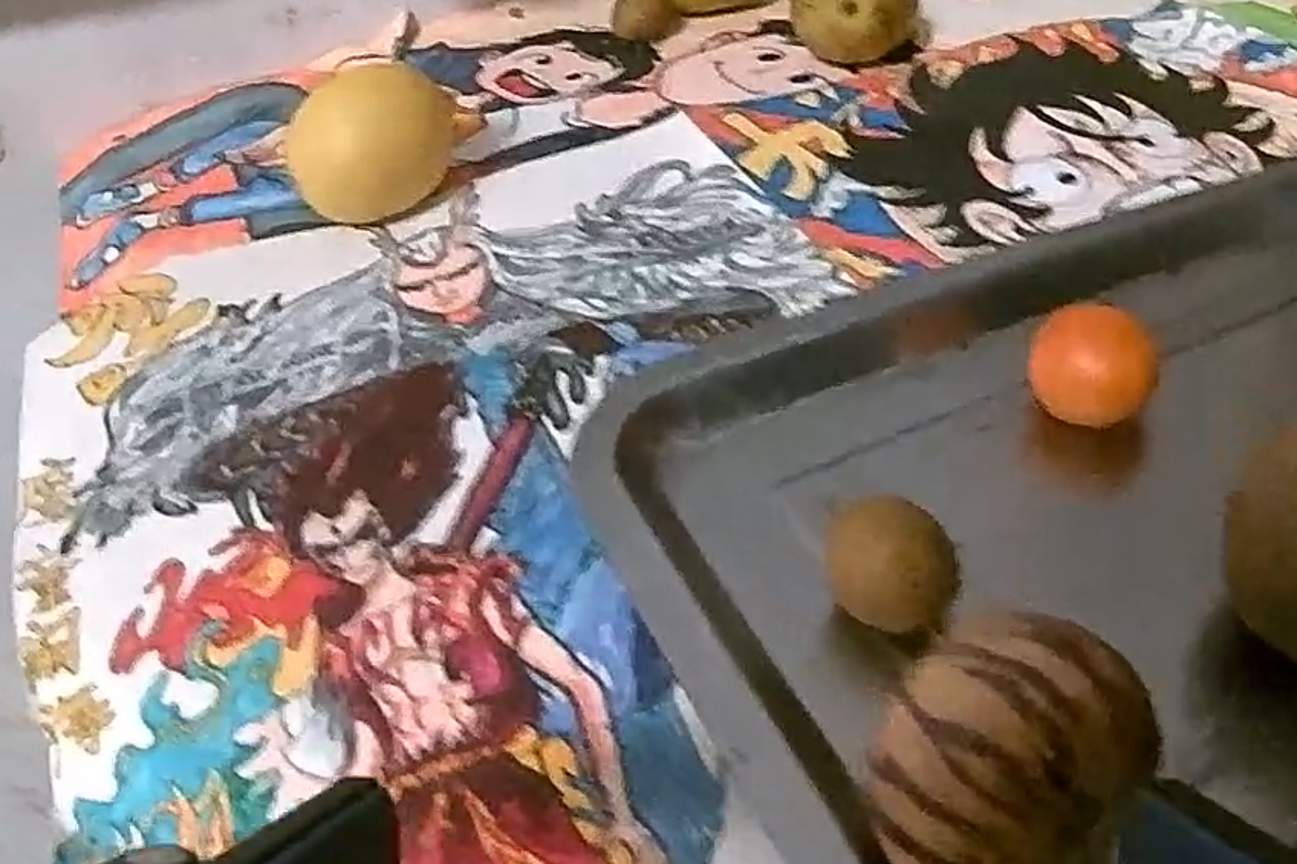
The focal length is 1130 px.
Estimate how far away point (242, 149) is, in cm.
41.4
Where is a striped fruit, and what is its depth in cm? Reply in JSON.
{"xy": [1010, 777], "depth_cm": 16.9}
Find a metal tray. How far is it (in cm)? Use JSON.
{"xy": [733, 557], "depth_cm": 25.8}
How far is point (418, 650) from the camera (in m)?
0.244
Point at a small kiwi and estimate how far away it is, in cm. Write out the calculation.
Position in the image: (890, 561)
Edges: (823, 530), (955, 601)
Apparent span = √((955 − 823)² + (601 − 530)²) = 150 px
Physical span ≈ 3.1 cm
Depth = focal length × physical span ÷ apparent span = 1130 × 3.1 ÷ 150 = 23.4 cm
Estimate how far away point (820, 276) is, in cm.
33.7
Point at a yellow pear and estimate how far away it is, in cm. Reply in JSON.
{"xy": [367, 135], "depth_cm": 34.7}
